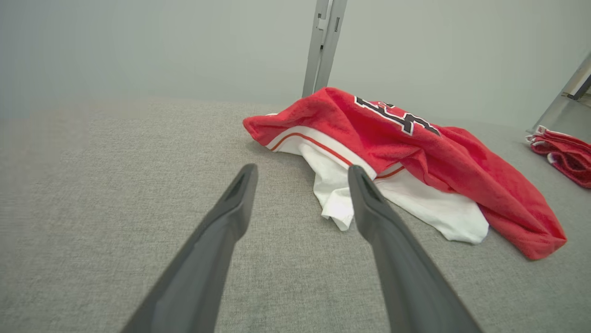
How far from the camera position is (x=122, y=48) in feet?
1.900

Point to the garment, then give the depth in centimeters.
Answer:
[443,157], 22.3 centimeters

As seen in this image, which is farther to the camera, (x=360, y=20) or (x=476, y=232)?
(x=360, y=20)

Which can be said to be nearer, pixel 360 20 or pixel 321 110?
pixel 321 110

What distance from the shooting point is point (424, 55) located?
0.689 m

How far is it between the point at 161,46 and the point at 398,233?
2.377 feet

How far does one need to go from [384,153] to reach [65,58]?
0.834 m

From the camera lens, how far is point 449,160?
0.727 ft

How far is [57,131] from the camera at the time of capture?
270 millimetres

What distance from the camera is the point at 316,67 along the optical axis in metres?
0.675

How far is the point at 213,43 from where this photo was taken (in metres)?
0.601

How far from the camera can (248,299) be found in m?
0.155

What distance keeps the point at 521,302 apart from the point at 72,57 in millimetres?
971

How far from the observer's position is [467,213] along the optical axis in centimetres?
22.2

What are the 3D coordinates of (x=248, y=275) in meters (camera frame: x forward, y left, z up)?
(0.166, 0.035, -0.088)

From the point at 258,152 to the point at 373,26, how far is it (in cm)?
56.8

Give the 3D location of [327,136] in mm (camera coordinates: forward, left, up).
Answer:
(220, -31, 21)

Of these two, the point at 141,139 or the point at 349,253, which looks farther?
the point at 141,139
